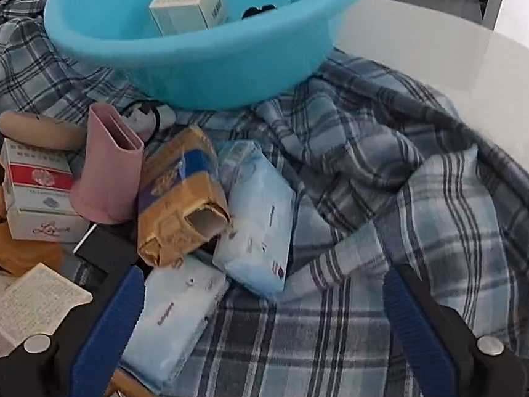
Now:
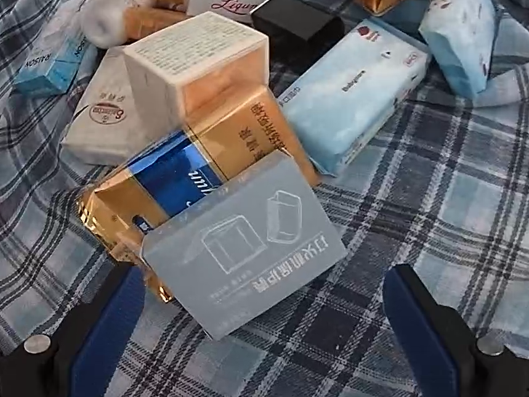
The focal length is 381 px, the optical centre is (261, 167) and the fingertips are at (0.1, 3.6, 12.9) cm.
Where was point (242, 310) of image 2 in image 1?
out of view
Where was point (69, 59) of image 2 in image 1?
out of view
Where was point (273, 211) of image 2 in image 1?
out of view
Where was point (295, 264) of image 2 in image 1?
out of view
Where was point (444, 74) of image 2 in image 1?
[244, 287]
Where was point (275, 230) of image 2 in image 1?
out of view
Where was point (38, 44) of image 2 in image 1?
out of view
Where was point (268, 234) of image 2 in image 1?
out of view
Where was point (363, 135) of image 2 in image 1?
[183, 355]
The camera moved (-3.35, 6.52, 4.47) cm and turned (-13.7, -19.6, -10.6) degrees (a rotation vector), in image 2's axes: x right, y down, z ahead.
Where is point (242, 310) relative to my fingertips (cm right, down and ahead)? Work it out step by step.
In image 1: out of view, so can't triangulate
Depth: about 13.3 cm
Right of the camera: about -0.7 cm
Down from the camera: about 5.2 cm
Offset = (right, down, depth) - fingertips = (-0.7, 5.2, 13.3) - (0.1, 3.6, 12.9) = (-0.8, 1.6, 0.4) cm
Between the fingers? maybe
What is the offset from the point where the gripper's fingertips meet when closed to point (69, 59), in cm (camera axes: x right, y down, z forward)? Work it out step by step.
In image 1: out of view, so can't triangulate
Depth: about 23.0 cm
Right of the camera: about -13.2 cm
Down from the camera: about -7.4 cm
Offset = (right, down, depth) - fingertips = (-13.2, -7.4, 23.0) - (0.1, 3.6, 12.9) = (-13.3, -11.0, 10.1) cm
Between the fingers? no
